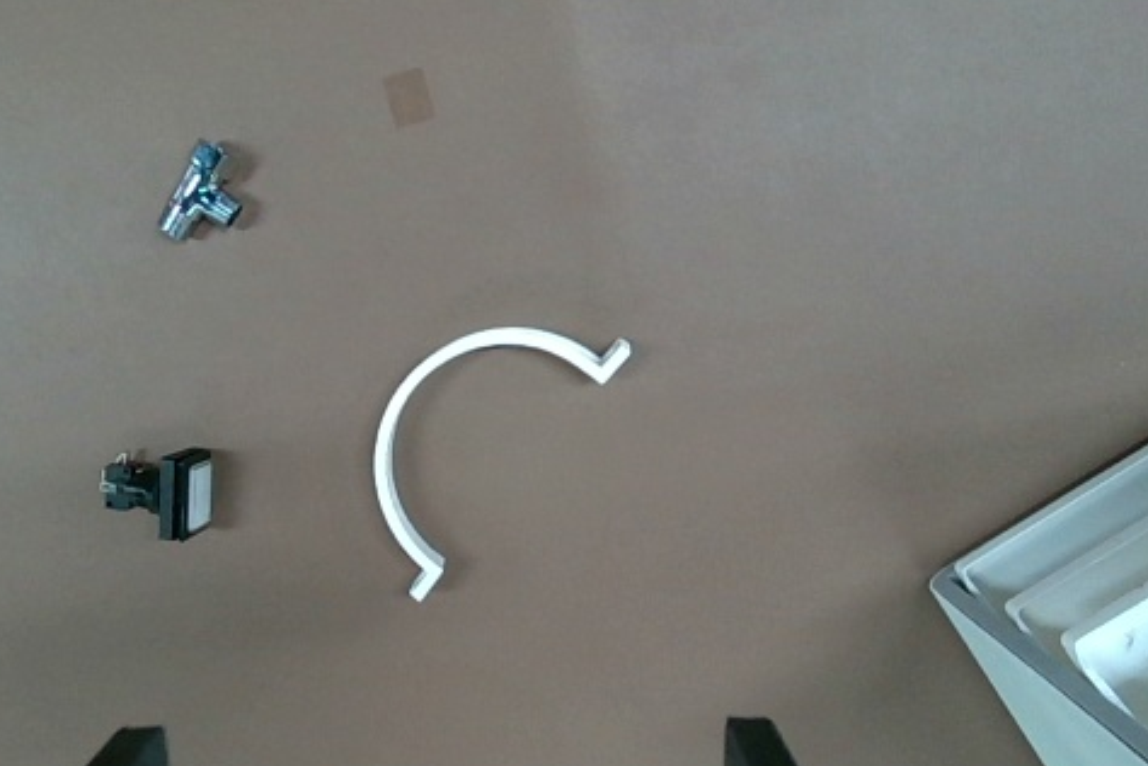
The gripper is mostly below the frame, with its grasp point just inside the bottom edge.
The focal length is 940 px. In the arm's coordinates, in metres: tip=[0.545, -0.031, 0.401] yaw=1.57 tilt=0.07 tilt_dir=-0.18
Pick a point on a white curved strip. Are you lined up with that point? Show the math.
White curved strip: at (500, 338)
Spot straight below the gripper: (503, 383)
Error right in the picture: about -0.001 m
Error up in the picture: about 0.028 m
Picture right, in the arm's axes = (cos(yaw), sin(yaw)) = (cos(1.57), sin(1.57)) = (0.001, 1.000)
Picture up, in the arm's axes = (-sin(yaw), cos(yaw)) = (-1.000, 0.001)
Move = error right * picture right + error up * picture up = -0.001 * (0.001, 1.000) + 0.028 * (-1.000, 0.001) = (-0.028, -0.001) m
Target = tip + move = (0.545, -0.031) + (-0.028, -0.001) = (0.517, -0.032) m
Length of the move = sqrt((-0.028)^2 + (-0.001)^2) = 0.028 m
Lined up (within 0.02 m)? 0.028 >= 0.02, so no
